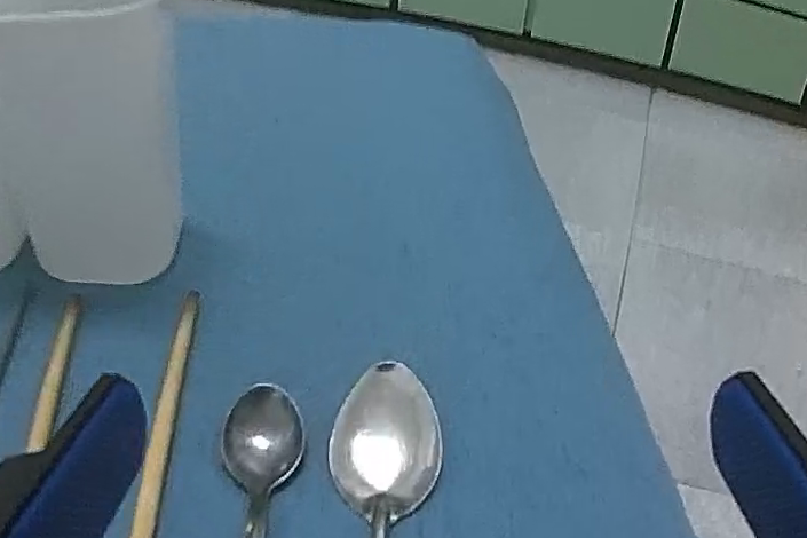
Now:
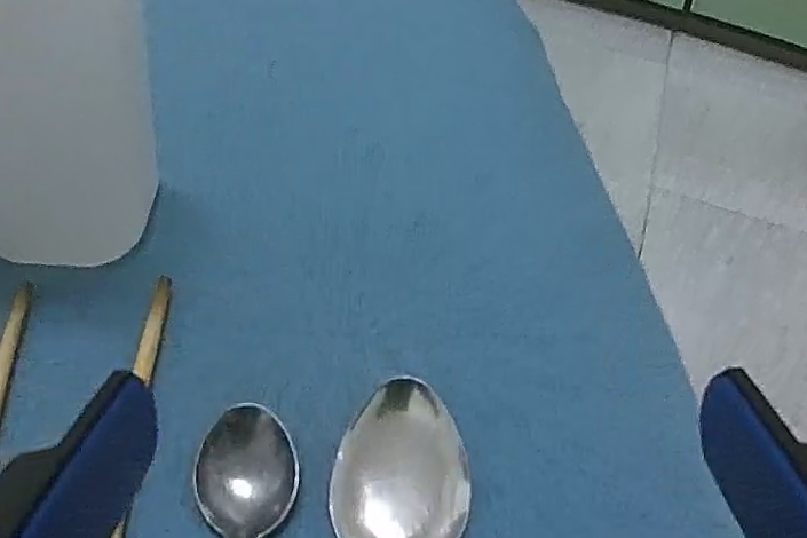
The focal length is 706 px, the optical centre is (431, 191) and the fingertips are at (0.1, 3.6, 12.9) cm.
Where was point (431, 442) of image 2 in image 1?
[410, 410]
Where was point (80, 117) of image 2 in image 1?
[128, 159]
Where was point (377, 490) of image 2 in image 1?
[366, 447]
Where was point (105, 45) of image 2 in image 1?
[151, 102]
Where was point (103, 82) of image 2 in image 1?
[148, 132]
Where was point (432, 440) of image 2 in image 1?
[411, 408]
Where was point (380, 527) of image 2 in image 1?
[369, 476]
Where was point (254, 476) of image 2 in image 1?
[270, 436]
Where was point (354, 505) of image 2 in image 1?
[348, 459]
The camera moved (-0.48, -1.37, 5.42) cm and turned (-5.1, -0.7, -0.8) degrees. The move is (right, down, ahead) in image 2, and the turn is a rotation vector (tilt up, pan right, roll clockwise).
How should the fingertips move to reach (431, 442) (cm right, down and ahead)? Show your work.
Match in image 1: (410, 410)
Lens distortion: small
With the camera's turn undone = (410, 410) rotated by (5.1, 0.7, 0.8) degrees = (416, 342)
Disparity in y = 342 − 442 = -100 px
Pixels from centre = 342 − 191 = 151 px
Depth = (focal length × move down − pixels from centre × move ahead) / disparity = (706 × (-1.37) − 151 × 5.42) / (-100) = (-967.22 − 818.42) / (-100) = -1785.64 / (-100) = 17.9 cm
Right of the camera ≈ 0.0 cm
Down from the camera ≈ 6.6 cm
Offset = (right, down, depth) − fingertips = (0.0, 6.6, 17.9) − (0.1, 3.6, 12.9) = (-0.1, 3.0, 5.0) cm
Would closing now pinch that exact spot? no
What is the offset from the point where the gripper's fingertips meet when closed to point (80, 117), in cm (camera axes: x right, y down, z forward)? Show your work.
Match in image 1: (128, 159)
Lens distortion: too large to triangulate
Estimated depth ≈ 19.3 cm
Right of the camera ≈ -10.6 cm
Down from the camera ≈ -2.2 cm
Offset = (right, down, depth) − fingertips = (-10.6, -2.2, 19.3) − (0.1, 3.6, 12.9) = (-10.7, -5.8, 6.4) cm
Would closing now pinch that exact spot? no
